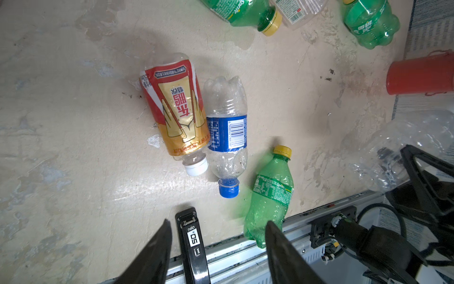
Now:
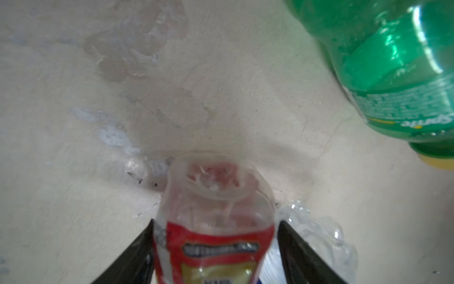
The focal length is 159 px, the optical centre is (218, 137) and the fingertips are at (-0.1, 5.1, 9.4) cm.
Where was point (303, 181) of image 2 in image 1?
[221, 73]
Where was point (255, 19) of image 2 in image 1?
out of view
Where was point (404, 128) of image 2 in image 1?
[237, 14]
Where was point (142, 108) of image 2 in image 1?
[117, 52]
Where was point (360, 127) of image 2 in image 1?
[237, 33]
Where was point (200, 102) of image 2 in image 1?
[146, 40]
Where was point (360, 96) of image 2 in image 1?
[216, 8]
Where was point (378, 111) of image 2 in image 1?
[225, 11]
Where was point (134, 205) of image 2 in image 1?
[132, 113]
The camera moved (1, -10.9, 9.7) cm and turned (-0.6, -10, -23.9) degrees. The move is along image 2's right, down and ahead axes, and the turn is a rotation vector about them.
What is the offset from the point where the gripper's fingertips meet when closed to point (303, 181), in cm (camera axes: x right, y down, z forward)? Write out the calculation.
Match in image 1: (221, 73)
Lens distortion: small, but non-square pixels can throw off triangulation
Depth by eye ≈ 13.5 cm
Right of the camera ≈ 7.3 cm
Down from the camera ≈ 3.5 cm
Offset = (right, down, depth) - fingertips = (7.3, 3.5, 13.5) - (-0.1, 5.1, 9.4) = (7.4, -1.6, 4.1) cm
Between the fingers? no
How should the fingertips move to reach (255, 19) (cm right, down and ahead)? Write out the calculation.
Match in image 1: out of view, so can't triangulate
Depth by eye ≈ 9.5 cm
Right of the camera ≈ 2.2 cm
Down from the camera ≈ -6.6 cm
Offset = (right, down, depth) - fingertips = (2.2, -6.6, 9.5) - (-0.1, 5.1, 9.4) = (2.3, -11.7, 0.1) cm
Between the fingers? no
